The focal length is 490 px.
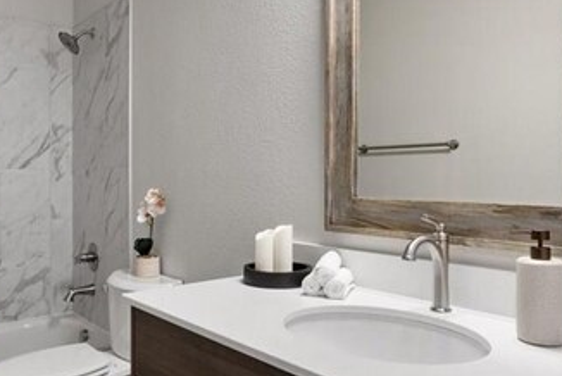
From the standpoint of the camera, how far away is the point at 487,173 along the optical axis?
114 cm

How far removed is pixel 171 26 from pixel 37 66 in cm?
123

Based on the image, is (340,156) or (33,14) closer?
(340,156)

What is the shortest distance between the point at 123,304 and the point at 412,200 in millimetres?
1355

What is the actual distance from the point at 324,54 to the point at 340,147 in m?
0.28

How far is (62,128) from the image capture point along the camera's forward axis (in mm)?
2981

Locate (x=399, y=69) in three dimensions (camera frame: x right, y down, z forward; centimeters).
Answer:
(31, -31, 131)

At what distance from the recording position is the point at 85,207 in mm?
2870

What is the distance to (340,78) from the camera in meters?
1.41

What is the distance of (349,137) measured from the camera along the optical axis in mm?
1396

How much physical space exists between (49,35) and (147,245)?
162 centimetres

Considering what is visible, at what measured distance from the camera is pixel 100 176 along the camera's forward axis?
2.69 meters

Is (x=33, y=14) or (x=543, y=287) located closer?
(x=543, y=287)

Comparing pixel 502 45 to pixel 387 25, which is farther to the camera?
pixel 387 25

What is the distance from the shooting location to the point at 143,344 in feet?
4.00

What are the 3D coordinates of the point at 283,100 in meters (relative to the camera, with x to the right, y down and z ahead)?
(0.00, -0.28, 1.61)

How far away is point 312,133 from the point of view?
1.51m

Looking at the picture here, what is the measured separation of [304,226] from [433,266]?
480 millimetres

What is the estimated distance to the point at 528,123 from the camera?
1075 millimetres

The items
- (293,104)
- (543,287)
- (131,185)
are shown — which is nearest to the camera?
(543,287)

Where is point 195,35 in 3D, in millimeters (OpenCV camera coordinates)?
(-350, -619, 1982)

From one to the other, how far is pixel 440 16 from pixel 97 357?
1.76 m

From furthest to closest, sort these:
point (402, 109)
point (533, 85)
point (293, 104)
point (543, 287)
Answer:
point (293, 104) → point (402, 109) → point (533, 85) → point (543, 287)
